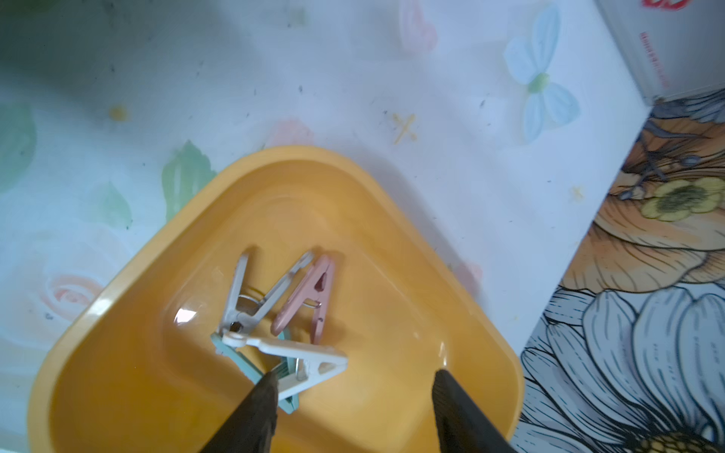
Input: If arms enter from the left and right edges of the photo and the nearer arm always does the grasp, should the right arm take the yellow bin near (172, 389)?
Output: No
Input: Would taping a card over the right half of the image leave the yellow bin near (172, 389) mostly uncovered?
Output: Yes
